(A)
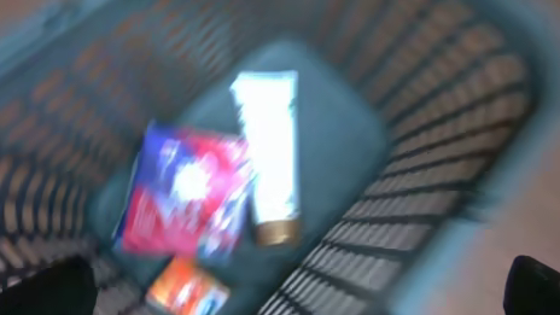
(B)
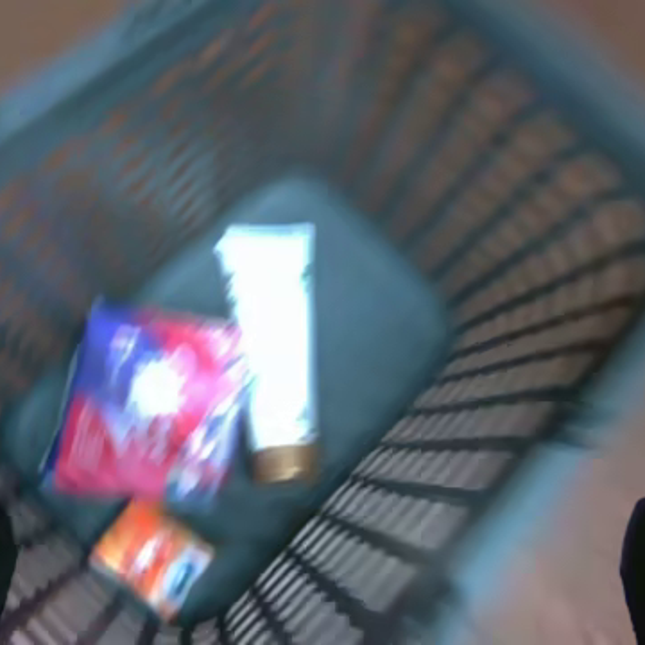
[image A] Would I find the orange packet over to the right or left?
left
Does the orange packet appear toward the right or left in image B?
left
